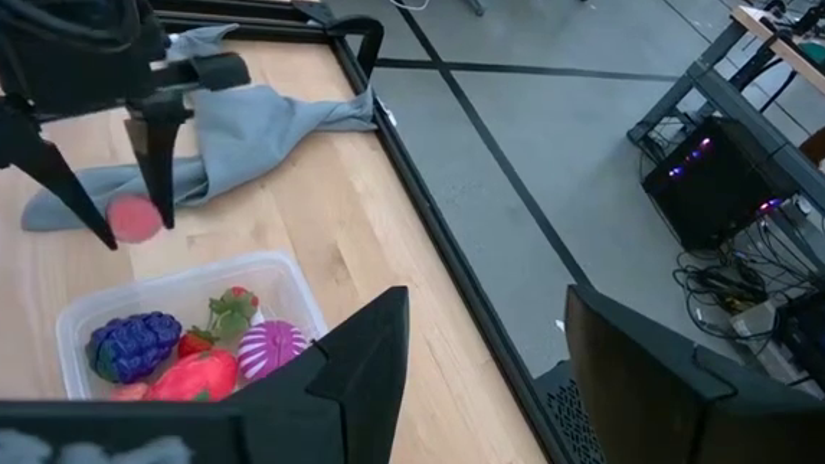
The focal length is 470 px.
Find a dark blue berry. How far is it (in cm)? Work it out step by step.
Pixel: (134, 343)
Edges: (130, 316), (141, 380)
Size in the image = √((141 − 130)² + (380 − 316)²) = 65 px
Actual size ≈ 4.7 cm
Depth = focal length × actual size / size in the image = 470 × 4.7 / 65 = 34.0 cm
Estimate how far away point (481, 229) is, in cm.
182.5
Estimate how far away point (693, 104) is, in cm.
264.1
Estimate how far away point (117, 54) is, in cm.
21.2
